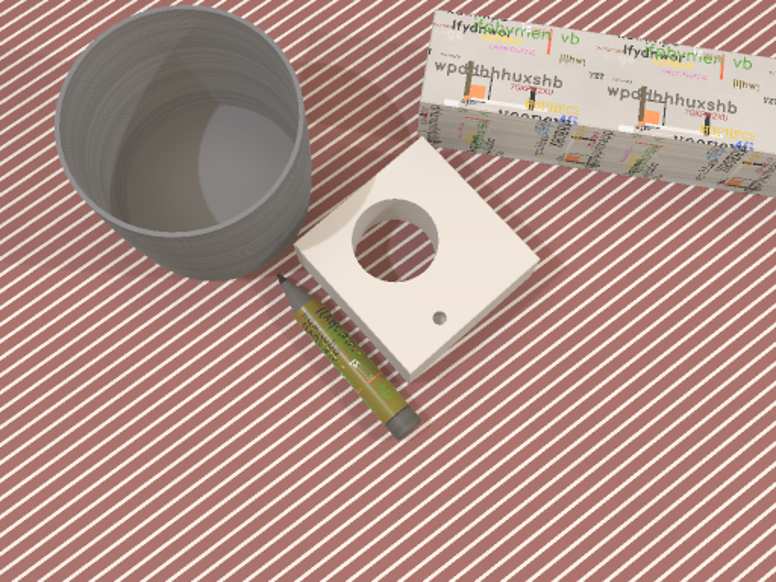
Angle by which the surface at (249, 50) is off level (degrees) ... 89
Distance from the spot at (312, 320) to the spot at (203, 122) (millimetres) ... 143
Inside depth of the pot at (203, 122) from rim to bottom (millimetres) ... 105
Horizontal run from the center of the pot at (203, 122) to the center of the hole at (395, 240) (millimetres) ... 113
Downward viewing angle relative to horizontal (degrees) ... 77
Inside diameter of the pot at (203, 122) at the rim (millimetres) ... 116
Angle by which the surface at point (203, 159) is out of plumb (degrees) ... 90
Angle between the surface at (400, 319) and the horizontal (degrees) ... 0
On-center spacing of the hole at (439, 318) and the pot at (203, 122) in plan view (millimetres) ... 154
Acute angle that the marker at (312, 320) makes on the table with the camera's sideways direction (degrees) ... 50
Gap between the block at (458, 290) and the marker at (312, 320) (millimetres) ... 7
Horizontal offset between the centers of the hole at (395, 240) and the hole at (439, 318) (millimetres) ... 49
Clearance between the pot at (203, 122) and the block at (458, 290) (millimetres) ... 7
